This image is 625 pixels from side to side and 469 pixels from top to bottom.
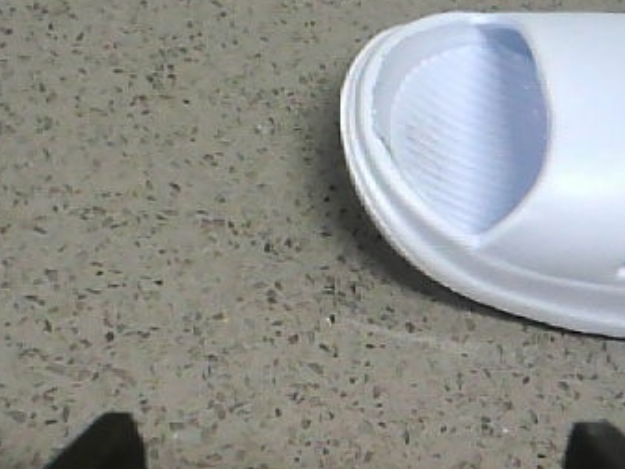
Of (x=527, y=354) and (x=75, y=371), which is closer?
(x=75, y=371)

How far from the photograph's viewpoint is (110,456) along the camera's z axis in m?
0.099

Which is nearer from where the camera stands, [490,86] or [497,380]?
[497,380]

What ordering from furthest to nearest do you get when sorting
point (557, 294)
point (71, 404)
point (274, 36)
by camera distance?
point (274, 36) > point (557, 294) > point (71, 404)

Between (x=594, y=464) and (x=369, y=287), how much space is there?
5.57 inches

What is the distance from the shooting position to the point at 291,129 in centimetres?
26.1

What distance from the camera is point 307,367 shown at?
0.735ft

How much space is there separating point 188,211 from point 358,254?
0.151ft

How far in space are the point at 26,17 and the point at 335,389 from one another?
0.133 metres

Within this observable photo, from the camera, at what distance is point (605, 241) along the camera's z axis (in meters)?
0.223

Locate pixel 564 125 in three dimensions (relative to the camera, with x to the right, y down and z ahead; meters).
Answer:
(0.064, -0.028, 0.229)

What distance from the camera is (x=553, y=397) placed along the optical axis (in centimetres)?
23.8

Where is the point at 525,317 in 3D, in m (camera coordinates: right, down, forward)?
(0.058, 0.023, 0.249)

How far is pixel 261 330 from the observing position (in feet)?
0.742

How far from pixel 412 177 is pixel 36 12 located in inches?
4.57

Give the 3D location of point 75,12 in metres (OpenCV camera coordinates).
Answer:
(-0.066, -0.063, 0.262)

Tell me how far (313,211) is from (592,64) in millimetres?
85

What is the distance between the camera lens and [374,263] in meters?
0.245

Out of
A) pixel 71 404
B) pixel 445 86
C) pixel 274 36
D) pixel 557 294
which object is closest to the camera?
pixel 71 404

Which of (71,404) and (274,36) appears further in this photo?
(274,36)

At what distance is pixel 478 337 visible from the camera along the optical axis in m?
0.241

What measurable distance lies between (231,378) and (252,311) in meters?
0.019

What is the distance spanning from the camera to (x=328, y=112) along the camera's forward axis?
268mm
